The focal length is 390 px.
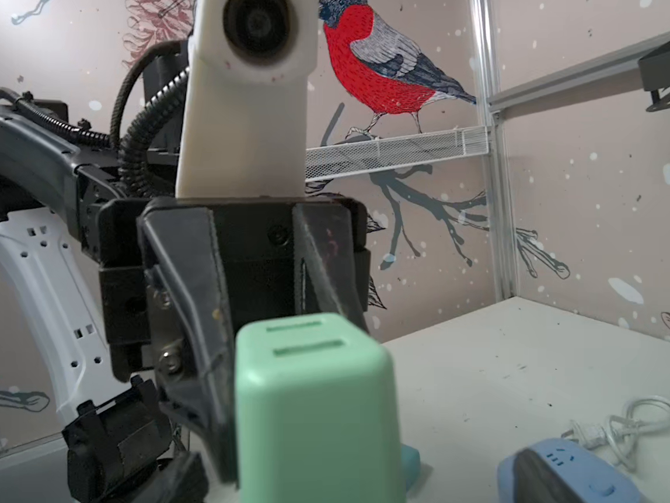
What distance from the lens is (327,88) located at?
2.515 ft

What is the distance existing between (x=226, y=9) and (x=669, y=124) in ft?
2.36

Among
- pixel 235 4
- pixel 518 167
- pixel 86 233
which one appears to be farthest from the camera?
pixel 518 167

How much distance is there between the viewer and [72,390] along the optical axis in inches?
14.81

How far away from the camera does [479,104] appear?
2.850 feet

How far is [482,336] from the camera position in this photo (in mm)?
723

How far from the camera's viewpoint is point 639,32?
1.897 ft

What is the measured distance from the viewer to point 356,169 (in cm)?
76.7

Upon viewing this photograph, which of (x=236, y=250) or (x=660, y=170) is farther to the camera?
(x=660, y=170)

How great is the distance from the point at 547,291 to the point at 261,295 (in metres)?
0.85

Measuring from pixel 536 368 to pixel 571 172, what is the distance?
379 mm

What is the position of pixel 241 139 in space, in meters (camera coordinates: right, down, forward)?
(-0.034, -0.038, 0.146)

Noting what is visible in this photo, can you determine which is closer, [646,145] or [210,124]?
[210,124]

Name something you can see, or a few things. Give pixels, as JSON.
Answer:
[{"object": "plug", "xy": [320, 446]}, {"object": "round blue socket block", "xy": [582, 482]}]

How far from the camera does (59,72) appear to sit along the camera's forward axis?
0.63 meters

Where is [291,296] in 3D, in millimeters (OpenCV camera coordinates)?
(-17, 17, 164)

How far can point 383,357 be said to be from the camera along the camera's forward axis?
2.45 inches

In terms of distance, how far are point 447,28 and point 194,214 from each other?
87.6 cm
